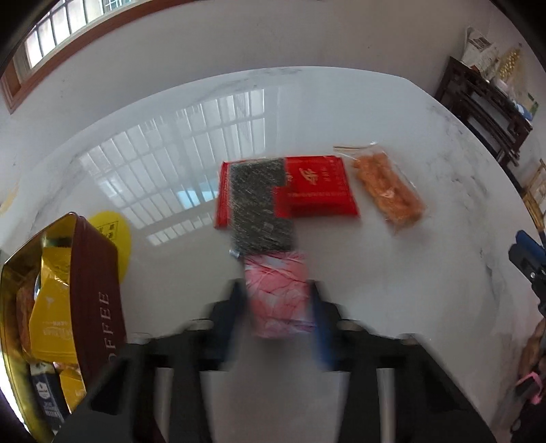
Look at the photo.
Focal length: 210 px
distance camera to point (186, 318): 12 centimeters.
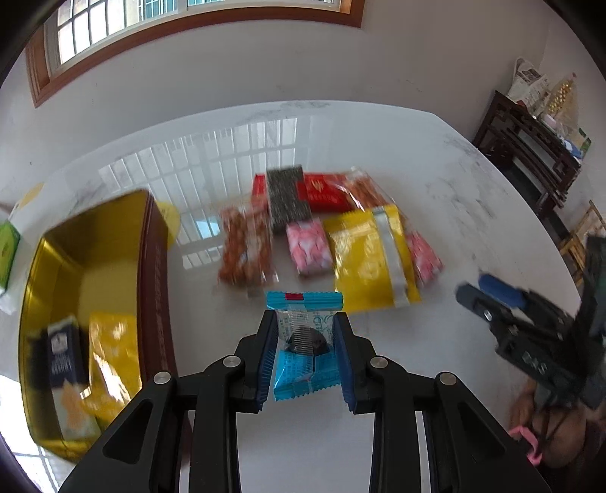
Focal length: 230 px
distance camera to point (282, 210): 20 centimeters.
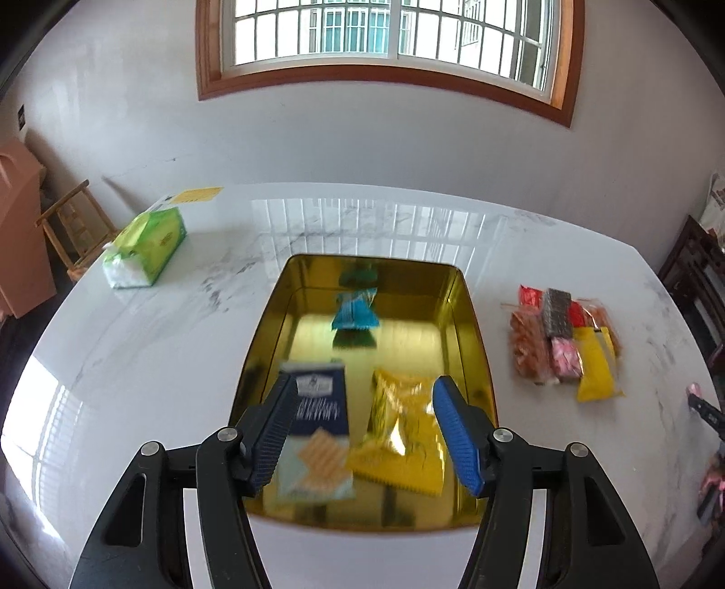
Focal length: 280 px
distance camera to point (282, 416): 9 centimeters.
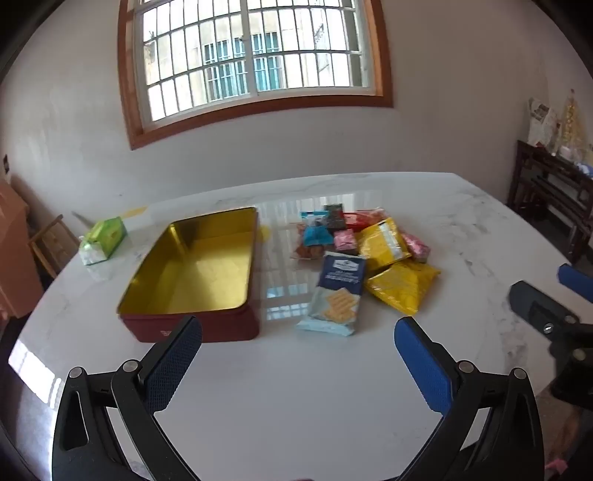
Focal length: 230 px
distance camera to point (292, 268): 32 centimeters.
